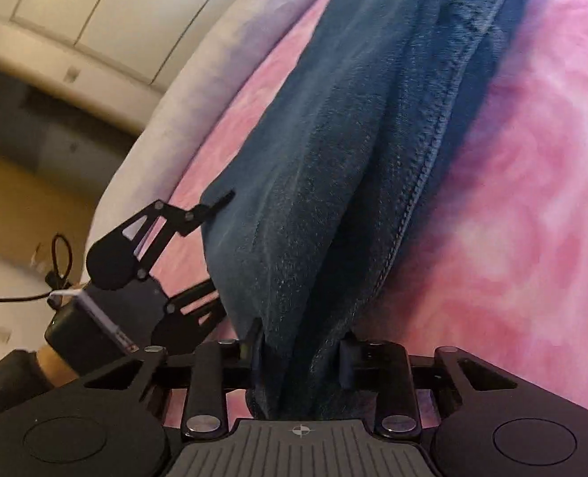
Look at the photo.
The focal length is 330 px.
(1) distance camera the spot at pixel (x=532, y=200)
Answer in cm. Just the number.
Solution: 10.8
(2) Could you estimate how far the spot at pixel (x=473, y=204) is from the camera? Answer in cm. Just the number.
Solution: 13.1
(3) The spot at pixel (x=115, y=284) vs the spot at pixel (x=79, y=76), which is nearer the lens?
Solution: spot at pixel (x=115, y=284)
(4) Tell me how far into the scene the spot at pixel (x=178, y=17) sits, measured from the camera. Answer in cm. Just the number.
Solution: 161.5
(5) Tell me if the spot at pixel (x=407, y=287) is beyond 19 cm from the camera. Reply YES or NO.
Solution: NO.
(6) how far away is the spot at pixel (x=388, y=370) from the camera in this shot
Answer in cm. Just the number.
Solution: 7.7
